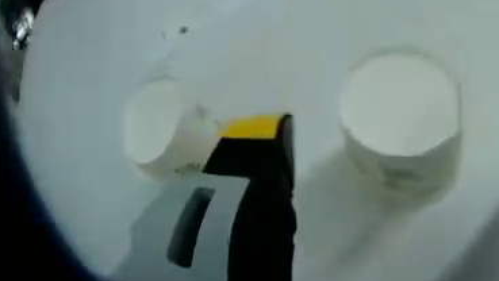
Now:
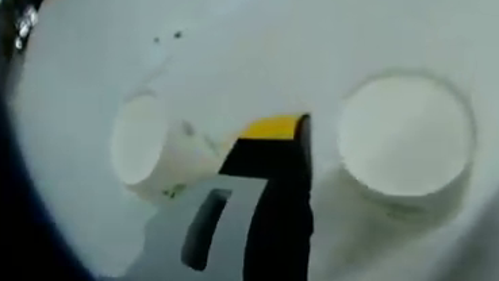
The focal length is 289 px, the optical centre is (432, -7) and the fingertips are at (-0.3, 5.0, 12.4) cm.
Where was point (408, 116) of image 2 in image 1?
[408, 91]
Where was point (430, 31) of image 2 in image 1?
[425, 26]
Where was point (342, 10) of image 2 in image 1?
[341, 5]
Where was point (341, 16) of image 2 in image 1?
[340, 12]
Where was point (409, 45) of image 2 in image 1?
[404, 38]
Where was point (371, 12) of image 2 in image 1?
[368, 8]
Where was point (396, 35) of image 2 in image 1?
[393, 29]
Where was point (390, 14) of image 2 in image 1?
[386, 9]
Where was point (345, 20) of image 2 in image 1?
[344, 15]
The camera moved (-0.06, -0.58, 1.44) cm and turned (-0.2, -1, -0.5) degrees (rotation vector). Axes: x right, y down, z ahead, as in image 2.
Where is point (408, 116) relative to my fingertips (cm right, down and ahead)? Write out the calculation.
Match in image 1: (408, 91)
Lens distortion: too large to triangulate
Estimated depth: about 10.0 cm
Right of the camera: about -0.9 cm
Down from the camera: about 4.5 cm
Offset = (right, down, depth) - fingertips = (-0.9, 4.5, 10.0) - (-0.3, 5.0, 12.4) = (-0.6, -0.5, -2.4) cm
Between the fingers? yes
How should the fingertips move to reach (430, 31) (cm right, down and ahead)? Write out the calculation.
Match in image 1: (425, 26)
Lens distortion: small
Corrected for the turn = (425, 26) rotated by (0.2, 1, 0.5) degrees = (430, 25)
Parallax in y = 25 - 31 = -6 px, too small to triangulate
Estimated depth: about 24.1 cm
Right of the camera = (x - centre x) * depth / focal length = (430 - 432) * 24.1 / 289 = -0.2 cm
Down from the camera = (y - centre y) * depth / focal length = (31 - (-7)) * 24.1 / 289 = 3.2 cm
Offset = (right, down, depth) - fingertips = (-0.2, 3.2, 24.1) - (-0.3, 5.0, 12.4) = (0.1, -1.8, 11.7) cm
Between the fingers? no
